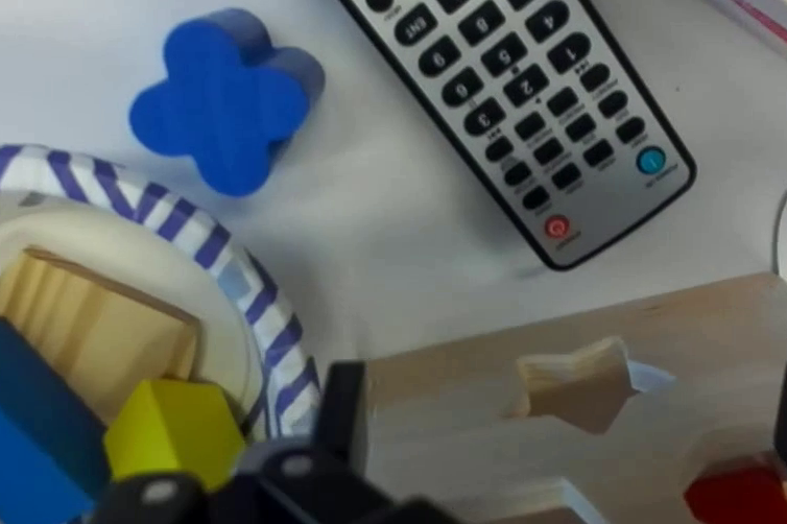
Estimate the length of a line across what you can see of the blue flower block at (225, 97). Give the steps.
Actual size ≈ 3.3 cm
Edges: (161, 57), (289, 138)
Size in the image = √((289 - 161)² + (138 - 57)²) = 151 px
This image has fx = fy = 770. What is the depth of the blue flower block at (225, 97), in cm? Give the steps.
Distance from the camera = focal length · actual size / size in the image = 770 · 3.3 / 151 = 16.8 cm
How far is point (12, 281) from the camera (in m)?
0.227
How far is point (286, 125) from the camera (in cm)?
18.0
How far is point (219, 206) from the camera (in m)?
0.228
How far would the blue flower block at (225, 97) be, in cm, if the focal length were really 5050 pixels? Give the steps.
Distance from the camera = focal length · actual size / size in the image = 5050 · 3.3 / 151 = 110.4 cm
